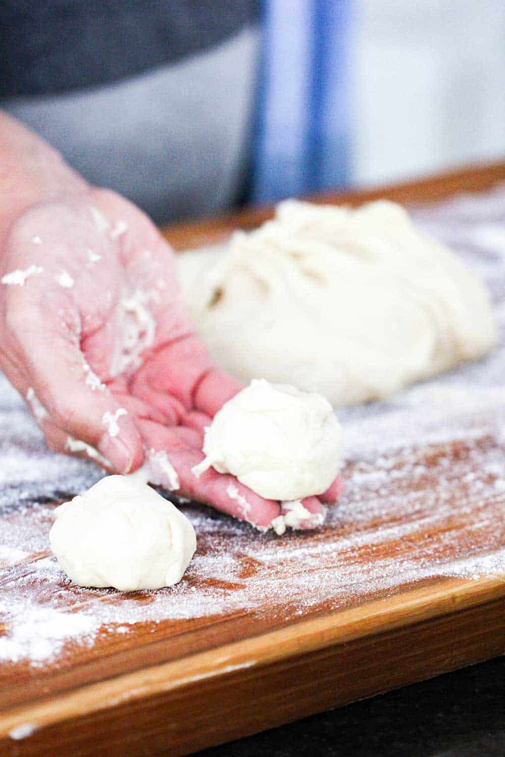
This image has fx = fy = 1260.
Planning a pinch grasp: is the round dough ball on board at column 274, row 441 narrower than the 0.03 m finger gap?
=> No
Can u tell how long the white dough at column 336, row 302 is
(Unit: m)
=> 0.165
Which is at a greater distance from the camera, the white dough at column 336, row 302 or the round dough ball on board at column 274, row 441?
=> white dough
